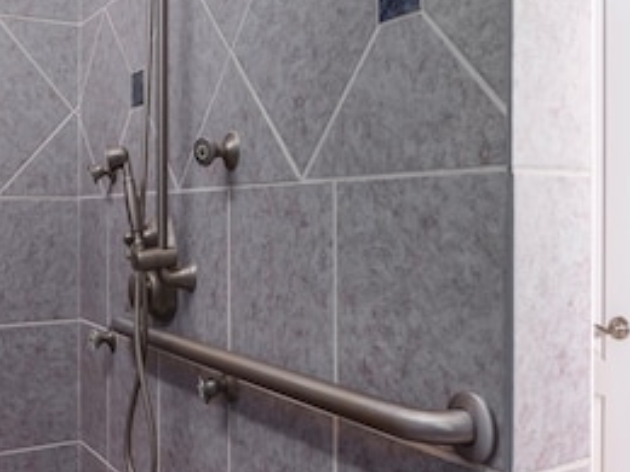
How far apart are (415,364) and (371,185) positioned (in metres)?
0.23

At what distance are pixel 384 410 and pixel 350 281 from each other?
0.20 m

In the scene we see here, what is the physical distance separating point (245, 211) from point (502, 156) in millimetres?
511

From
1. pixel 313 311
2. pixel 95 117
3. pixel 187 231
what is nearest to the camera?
pixel 313 311

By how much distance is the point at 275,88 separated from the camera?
1131mm

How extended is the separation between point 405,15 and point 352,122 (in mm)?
155

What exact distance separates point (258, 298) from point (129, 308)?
0.56m

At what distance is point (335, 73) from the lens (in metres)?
1.02

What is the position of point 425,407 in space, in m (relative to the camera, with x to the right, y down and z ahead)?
(0.13, 0.21, 0.91)

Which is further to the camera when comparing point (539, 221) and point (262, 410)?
point (262, 410)

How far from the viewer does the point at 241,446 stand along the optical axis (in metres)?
1.25

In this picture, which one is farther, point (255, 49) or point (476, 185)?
point (255, 49)

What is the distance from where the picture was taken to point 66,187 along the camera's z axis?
6.21 ft

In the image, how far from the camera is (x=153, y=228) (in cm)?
146

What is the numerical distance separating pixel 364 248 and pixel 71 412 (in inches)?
50.4

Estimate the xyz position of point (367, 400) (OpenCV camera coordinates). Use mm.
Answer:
(57, 198, 902)

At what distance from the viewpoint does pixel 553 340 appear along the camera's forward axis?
0.86m

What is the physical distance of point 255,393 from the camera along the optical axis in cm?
121

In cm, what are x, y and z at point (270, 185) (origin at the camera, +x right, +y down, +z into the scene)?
(-8, -8, 115)

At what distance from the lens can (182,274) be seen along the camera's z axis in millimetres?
1363

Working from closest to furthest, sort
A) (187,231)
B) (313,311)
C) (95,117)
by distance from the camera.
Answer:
(313,311) → (187,231) → (95,117)

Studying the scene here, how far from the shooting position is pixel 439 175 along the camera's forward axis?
883 mm
